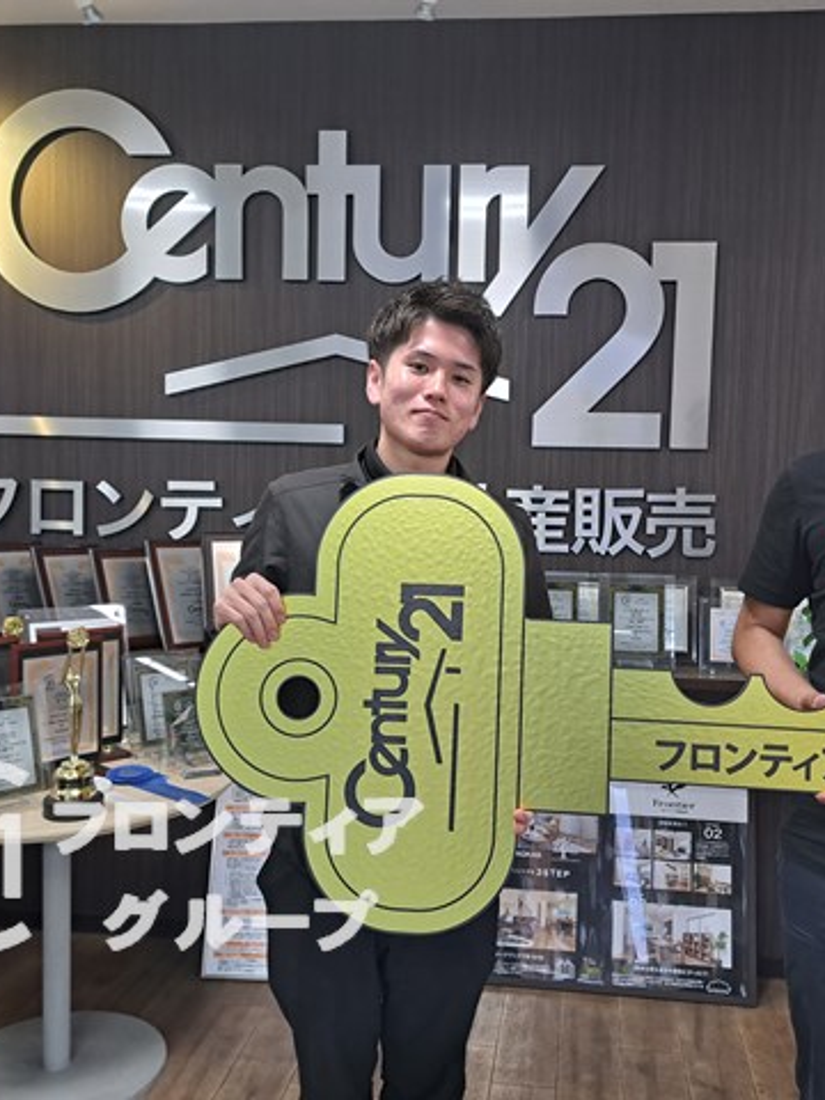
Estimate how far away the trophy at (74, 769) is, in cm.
211.9
